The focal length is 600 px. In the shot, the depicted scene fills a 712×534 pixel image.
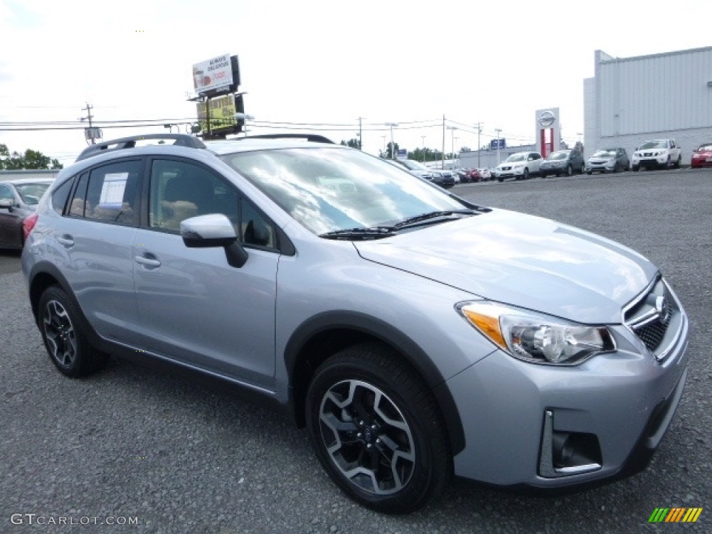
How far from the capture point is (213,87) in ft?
172

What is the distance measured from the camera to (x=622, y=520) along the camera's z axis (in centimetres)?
245

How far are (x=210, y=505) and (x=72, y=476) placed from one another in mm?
871

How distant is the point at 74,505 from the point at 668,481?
9.00ft

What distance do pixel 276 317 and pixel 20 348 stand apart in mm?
3726

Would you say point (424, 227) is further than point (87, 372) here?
No

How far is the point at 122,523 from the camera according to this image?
2675 millimetres

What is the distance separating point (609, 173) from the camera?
97.4 feet

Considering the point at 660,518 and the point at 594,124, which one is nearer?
the point at 660,518

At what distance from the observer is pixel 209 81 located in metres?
52.9

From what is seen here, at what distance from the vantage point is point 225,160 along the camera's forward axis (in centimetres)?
328

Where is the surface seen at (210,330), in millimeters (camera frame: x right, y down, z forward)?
(-764, 331, 3133)

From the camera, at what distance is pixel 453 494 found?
2.71 m

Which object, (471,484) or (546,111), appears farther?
(546,111)

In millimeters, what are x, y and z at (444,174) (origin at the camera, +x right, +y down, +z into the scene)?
(4222, -4391, 28386)

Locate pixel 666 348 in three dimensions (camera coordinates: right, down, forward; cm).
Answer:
(126, 33, 242)

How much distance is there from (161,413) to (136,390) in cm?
50

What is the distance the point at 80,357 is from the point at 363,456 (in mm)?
2597

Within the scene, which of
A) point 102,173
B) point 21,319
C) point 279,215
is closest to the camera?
point 279,215

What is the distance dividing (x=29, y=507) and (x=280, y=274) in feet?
5.37

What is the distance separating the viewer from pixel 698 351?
407 cm

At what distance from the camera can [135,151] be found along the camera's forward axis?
3.88 metres

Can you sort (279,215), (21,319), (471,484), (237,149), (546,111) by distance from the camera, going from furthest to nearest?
(546,111) > (21,319) > (237,149) > (279,215) > (471,484)
